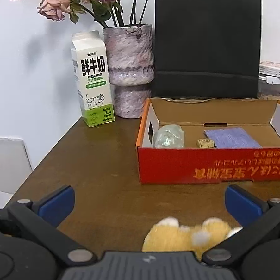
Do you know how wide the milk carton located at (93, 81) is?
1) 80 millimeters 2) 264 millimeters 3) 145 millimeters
1
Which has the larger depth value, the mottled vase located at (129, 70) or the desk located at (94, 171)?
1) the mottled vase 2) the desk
1
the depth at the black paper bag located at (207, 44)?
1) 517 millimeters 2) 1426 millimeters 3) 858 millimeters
1
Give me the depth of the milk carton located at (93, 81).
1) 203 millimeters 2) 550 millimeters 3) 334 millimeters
2
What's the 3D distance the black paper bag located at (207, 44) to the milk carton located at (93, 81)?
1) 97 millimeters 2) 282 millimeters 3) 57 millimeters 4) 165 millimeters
2
